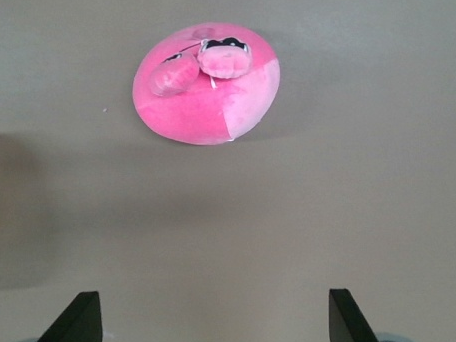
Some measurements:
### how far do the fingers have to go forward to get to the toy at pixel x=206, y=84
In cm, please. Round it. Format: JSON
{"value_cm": 27}

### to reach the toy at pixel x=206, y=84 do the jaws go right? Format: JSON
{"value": false}

